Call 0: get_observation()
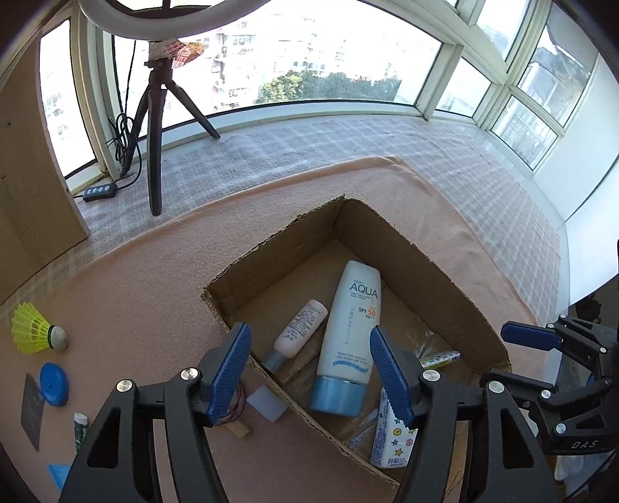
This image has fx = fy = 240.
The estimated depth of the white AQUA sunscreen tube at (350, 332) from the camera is 188 mm.
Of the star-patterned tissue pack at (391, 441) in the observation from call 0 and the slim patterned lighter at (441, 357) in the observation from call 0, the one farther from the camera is the slim patterned lighter.
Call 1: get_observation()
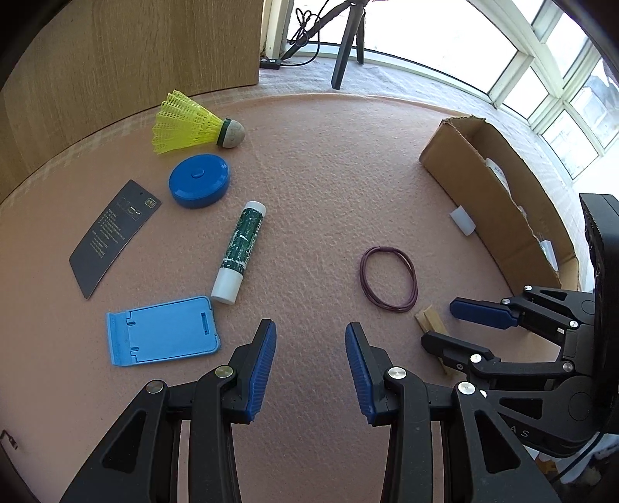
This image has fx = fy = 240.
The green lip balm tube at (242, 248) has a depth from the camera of 142 mm.
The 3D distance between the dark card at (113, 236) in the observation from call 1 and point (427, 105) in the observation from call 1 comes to 490 mm.
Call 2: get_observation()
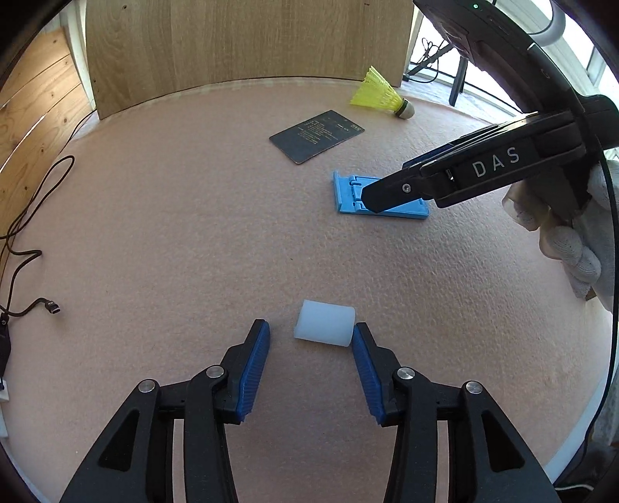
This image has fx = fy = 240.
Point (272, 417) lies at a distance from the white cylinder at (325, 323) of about 60 mm.
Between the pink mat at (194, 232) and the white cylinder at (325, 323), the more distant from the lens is the pink mat.
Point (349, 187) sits 177 mm from the camera.
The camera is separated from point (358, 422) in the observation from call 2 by 108 mm.
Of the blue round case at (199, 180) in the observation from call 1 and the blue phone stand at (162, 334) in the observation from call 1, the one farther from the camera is the blue round case.
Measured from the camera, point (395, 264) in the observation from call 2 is 153 mm away.
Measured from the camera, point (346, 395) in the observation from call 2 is 115 mm away.
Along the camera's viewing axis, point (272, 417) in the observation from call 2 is 106 mm out.
